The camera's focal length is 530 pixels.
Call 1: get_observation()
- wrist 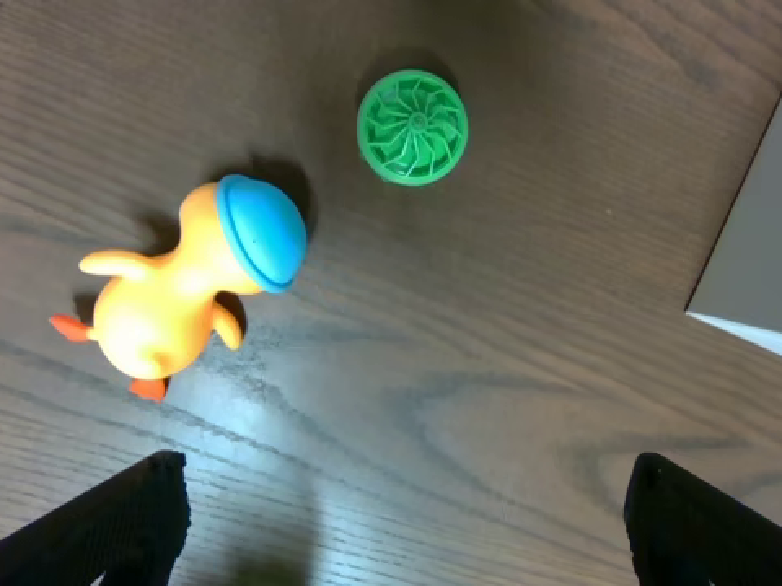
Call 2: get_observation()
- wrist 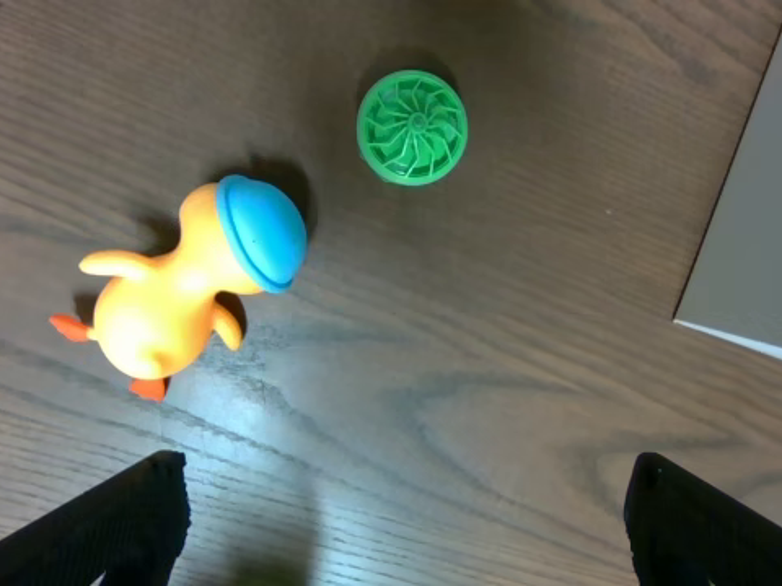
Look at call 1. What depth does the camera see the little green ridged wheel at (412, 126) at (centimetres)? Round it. 24 cm.
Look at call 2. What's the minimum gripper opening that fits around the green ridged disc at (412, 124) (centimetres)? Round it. 5 cm.
